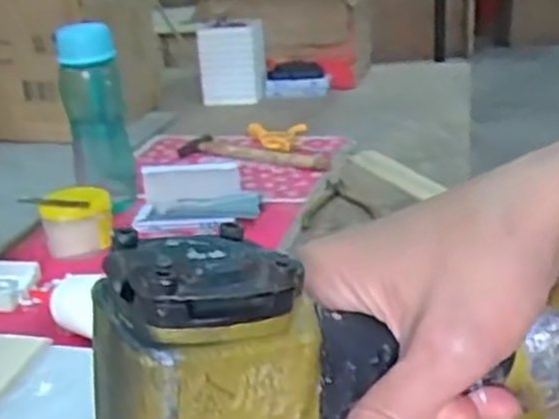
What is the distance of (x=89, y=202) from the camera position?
33.81 inches

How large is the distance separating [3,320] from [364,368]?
0.585 meters

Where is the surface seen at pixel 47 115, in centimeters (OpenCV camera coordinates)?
(-38.4, -15.5, 125.2)

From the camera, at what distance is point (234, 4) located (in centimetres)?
152.2

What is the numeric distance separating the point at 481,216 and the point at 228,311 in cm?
9.5

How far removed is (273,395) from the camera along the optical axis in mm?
219

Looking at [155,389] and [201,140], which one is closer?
[155,389]

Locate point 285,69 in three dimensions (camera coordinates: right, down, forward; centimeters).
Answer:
(1.2, -28.5, 155.3)

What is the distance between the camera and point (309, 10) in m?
1.502

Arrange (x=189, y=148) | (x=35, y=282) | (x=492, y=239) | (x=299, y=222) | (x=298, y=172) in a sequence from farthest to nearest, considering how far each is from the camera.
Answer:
(x=189, y=148)
(x=298, y=172)
(x=299, y=222)
(x=35, y=282)
(x=492, y=239)

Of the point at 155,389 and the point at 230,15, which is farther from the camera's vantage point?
the point at 230,15

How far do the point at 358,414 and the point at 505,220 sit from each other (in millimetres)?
79

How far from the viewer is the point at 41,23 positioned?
46.79 inches

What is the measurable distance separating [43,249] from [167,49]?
1622 millimetres

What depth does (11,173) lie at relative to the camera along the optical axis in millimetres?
1126

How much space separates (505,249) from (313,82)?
1.303 m

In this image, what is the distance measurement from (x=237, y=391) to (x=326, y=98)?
1.294m

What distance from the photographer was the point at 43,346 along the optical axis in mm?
643

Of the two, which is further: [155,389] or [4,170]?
[4,170]

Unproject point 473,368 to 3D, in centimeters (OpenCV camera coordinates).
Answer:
(6.0, 4.9, 23.9)

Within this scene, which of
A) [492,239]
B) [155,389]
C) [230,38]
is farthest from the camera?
[230,38]

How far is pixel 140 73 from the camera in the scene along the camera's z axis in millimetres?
1376

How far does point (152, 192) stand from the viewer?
95.8 cm
